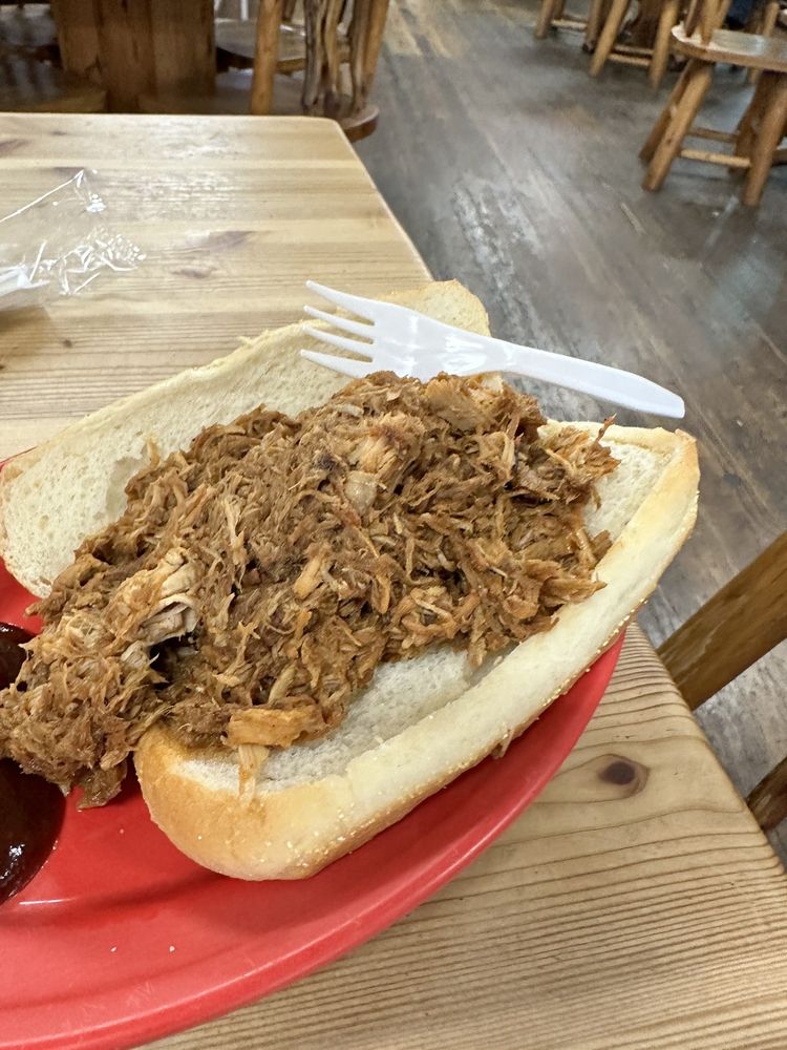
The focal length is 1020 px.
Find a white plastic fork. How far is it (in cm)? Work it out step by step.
Pixel: (465, 353)
Endpoints: (307, 324), (682, 400)
Apparent span = sqrt((682 - 307)^2 + (400 - 324)^2) = 383 px
Real span ≈ 14.8 cm
Distance from the camera = focal length * real span / apparent span = 1020 * 14.8 / 383 = 39.4 cm
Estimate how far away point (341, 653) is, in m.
0.31
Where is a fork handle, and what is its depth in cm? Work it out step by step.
Pixel: (562, 373)
Endpoints: (449, 343), (684, 406)
Apparent span = sqrt((684 - 449)^2 + (406 - 343)^2) = 243 px
Real span ≈ 9.0 cm
Distance from the camera = focal length * real span / apparent span = 1020 * 9.0 / 243 = 37.8 cm
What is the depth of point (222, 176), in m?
0.56
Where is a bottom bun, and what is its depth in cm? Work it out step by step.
Pixel: (424, 701)
Endpoints: (197, 861), (693, 508)
Apparent span = sqrt((693 - 197)^2 + (861 - 508)^2) = 609 px
Real span ≈ 17.9 cm
Distance from the camera = focal length * real span / apparent span = 1020 * 17.9 / 609 = 30.0 cm
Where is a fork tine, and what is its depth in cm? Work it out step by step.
Pixel: (339, 363)
Endpoints: (300, 353), (375, 371)
Apparent span = sqrt((375 - 300)^2 + (371 - 353)^2) = 77 px
Real span ≈ 2.9 cm
Distance from the camera = focal length * real span / apparent span = 1020 * 2.9 / 77 = 38.4 cm
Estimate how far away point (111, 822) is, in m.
0.30
